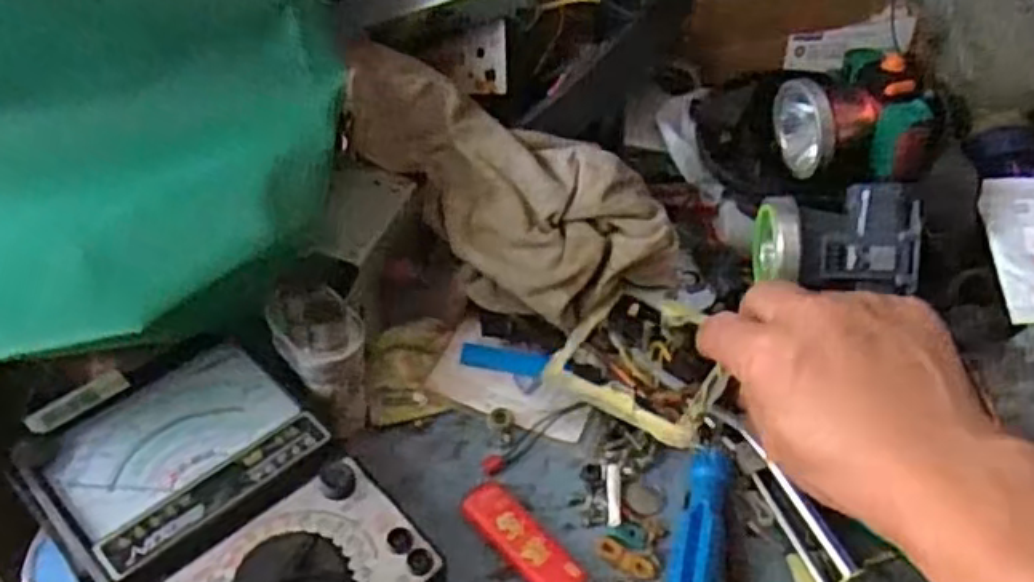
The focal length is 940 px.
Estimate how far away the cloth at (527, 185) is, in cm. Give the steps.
Edges: (350, 117), (680, 277)
Real size ≈ 20.2 cm
Size in pixels = √((680 - 350)² + (277 - 117)²) = 367 px
Depth = focal length × real size / size in pixels = 940 × 20.2 / 367 = 51.7 cm
